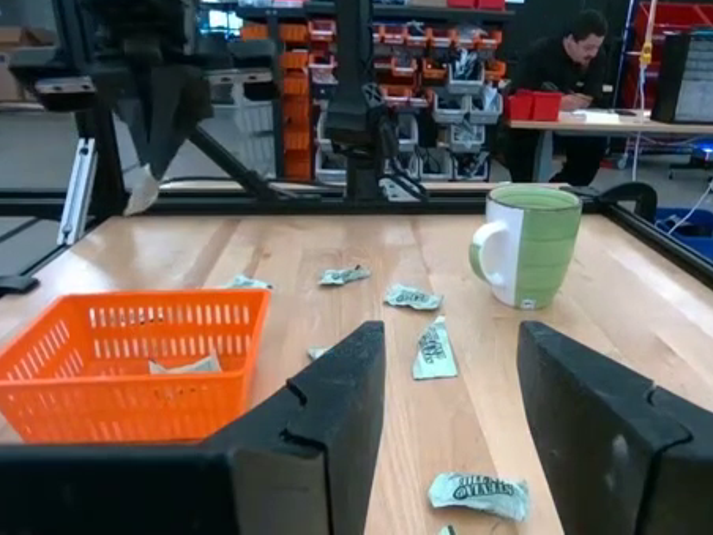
1. Poking the pale green cup so it moves toward the image's vertical centre line: right or left side?
right
2. A gripper heading camera-right to come level with the pale green cup halts here. Which error is this, stopped short or overshot?
stopped short
